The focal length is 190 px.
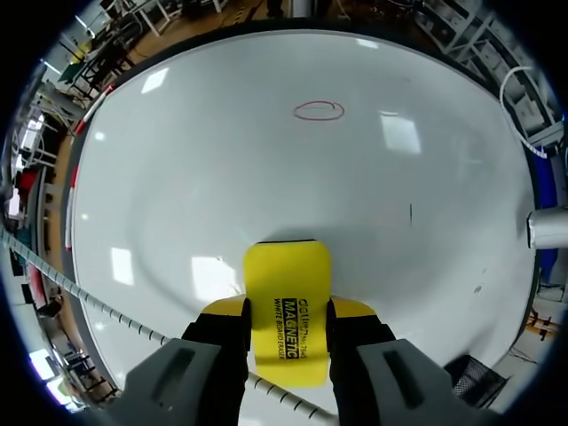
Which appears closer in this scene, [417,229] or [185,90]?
[417,229]

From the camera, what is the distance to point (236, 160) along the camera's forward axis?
13.5cm

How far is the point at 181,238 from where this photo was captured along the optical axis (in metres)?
0.132

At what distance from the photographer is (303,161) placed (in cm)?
13.2

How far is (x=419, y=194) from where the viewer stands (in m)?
0.126

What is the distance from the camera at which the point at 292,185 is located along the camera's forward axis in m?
0.131

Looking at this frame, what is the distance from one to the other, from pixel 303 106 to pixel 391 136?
0.079m

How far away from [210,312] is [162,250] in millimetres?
92

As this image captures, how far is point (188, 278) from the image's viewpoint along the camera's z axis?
0.424 feet

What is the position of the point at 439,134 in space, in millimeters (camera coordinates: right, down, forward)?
(153, -84, 129)

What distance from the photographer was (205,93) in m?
0.143

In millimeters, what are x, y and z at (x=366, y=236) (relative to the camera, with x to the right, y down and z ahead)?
(56, 14, 126)

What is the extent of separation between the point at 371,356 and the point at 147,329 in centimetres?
20.4

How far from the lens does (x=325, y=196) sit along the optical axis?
130 millimetres

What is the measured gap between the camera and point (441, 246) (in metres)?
0.122

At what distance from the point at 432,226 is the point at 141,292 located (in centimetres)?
27.3

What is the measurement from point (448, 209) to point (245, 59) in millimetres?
253

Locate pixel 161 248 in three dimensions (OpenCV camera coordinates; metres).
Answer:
(-0.109, 0.027, 0.132)

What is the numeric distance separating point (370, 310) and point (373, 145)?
12.0 centimetres
